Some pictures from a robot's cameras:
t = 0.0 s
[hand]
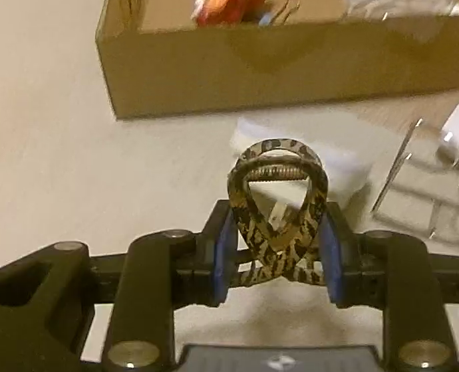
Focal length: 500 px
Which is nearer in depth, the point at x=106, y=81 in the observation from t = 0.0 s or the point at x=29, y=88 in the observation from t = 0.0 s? The point at x=106, y=81 in the observation from t = 0.0 s
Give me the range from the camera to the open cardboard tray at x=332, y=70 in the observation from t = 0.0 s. Approx. 0.289 metres
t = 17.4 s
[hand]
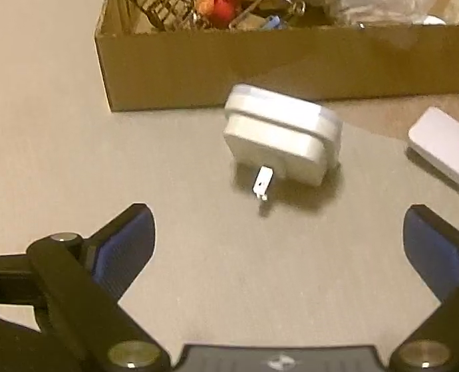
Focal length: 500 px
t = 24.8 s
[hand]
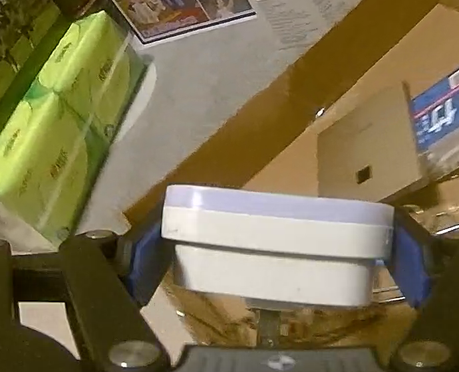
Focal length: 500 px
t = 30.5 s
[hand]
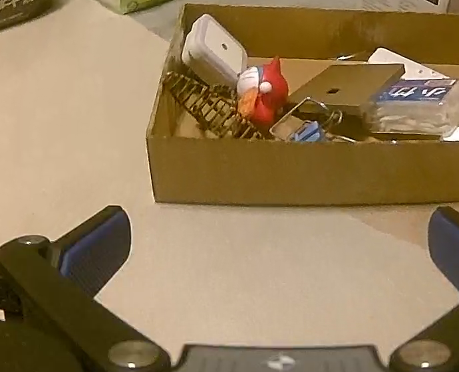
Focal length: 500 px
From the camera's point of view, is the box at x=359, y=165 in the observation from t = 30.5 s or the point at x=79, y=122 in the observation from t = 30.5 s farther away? The point at x=79, y=122 in the observation from t = 30.5 s
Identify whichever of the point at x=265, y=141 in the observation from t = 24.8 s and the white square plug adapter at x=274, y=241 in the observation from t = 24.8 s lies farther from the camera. The point at x=265, y=141 in the observation from t = 24.8 s
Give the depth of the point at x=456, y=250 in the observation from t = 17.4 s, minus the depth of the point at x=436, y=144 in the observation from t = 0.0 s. -0.182 metres
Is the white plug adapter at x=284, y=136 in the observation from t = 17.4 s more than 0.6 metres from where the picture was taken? No
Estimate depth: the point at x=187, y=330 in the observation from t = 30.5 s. Approx. 0.297 metres
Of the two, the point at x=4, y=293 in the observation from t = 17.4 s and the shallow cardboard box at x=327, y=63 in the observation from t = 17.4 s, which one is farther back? The shallow cardboard box at x=327, y=63 in the observation from t = 17.4 s
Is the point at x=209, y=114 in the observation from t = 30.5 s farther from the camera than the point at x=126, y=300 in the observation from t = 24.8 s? Yes
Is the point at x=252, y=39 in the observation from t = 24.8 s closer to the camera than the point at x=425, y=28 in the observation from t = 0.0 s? No
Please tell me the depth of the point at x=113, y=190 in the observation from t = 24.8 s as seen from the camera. Approx. 0.492 metres
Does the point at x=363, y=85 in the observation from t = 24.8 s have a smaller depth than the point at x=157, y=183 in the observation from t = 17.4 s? No
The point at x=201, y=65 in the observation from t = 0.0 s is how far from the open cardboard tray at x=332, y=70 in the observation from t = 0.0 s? Approx. 0.079 metres
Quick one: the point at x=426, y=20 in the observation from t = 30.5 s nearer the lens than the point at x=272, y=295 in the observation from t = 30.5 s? No
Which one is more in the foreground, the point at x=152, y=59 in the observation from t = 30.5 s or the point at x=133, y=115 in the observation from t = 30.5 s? The point at x=133, y=115 in the observation from t = 30.5 s
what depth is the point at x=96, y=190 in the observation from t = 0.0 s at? Approx. 0.278 metres
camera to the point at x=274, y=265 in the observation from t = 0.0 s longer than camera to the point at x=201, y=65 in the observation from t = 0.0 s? No
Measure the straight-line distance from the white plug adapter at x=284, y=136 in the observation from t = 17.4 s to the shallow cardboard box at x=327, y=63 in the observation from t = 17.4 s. Approx. 0.087 metres
